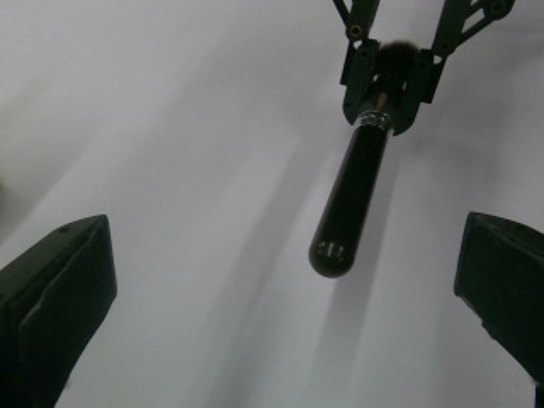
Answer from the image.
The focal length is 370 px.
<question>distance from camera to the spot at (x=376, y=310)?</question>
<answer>7.3 inches</answer>
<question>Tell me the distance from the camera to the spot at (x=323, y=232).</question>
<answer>5.4 inches</answer>
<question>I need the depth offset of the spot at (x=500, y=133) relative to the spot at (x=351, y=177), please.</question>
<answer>4.1 inches</answer>
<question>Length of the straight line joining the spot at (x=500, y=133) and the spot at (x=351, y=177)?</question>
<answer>6.4 inches</answer>
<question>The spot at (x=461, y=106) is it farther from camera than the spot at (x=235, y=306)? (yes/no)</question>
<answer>yes</answer>
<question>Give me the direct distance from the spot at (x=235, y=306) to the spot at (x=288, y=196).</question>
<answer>2.9 inches</answer>
